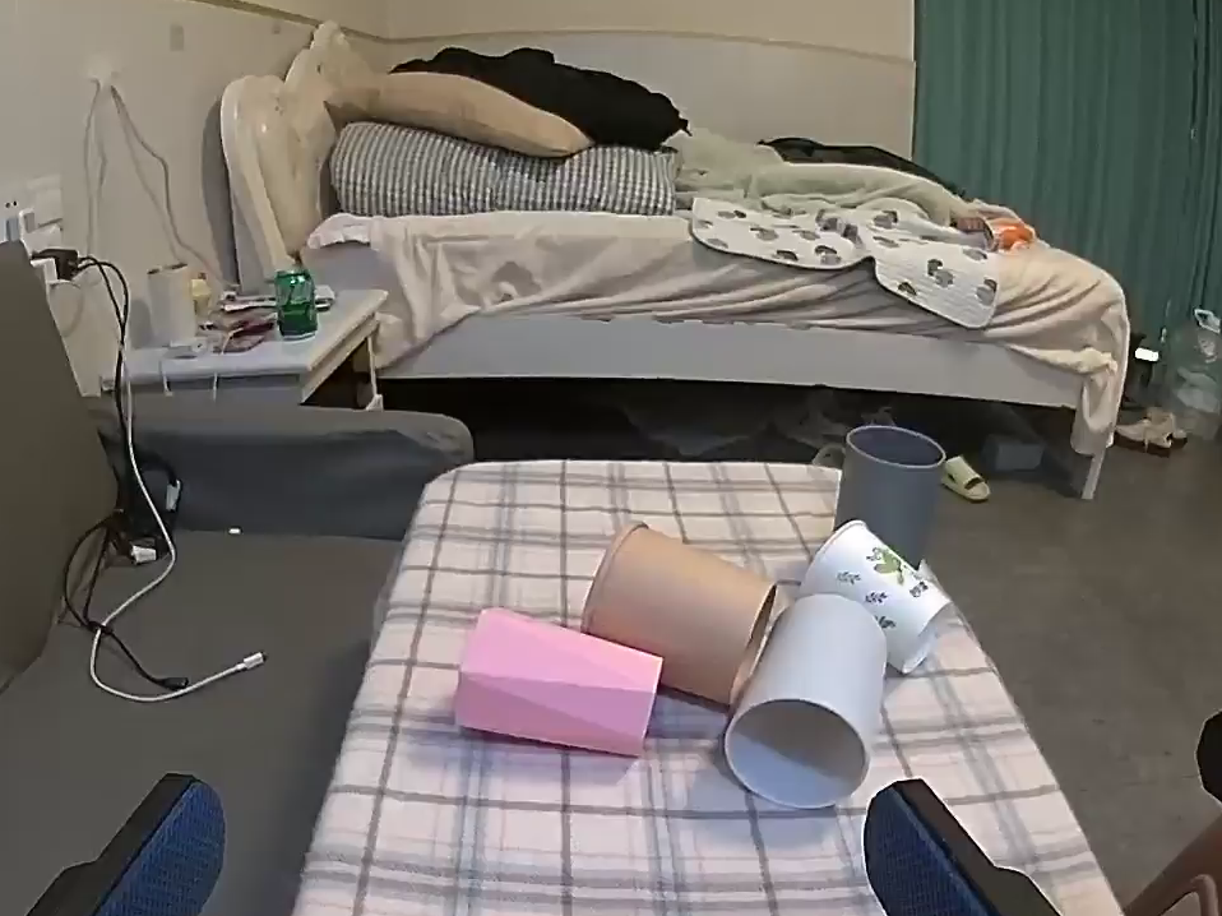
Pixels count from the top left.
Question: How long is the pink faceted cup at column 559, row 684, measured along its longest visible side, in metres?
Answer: 0.098 metres.

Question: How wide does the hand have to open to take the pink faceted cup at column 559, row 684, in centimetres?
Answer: 5.9 centimetres.

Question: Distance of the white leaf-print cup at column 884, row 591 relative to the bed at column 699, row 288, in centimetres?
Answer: 127.9 centimetres.

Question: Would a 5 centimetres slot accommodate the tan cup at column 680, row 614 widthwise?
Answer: No.

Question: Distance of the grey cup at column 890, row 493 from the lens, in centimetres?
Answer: 47.8 centimetres.

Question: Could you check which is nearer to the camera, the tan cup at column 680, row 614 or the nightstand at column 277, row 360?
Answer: The tan cup.

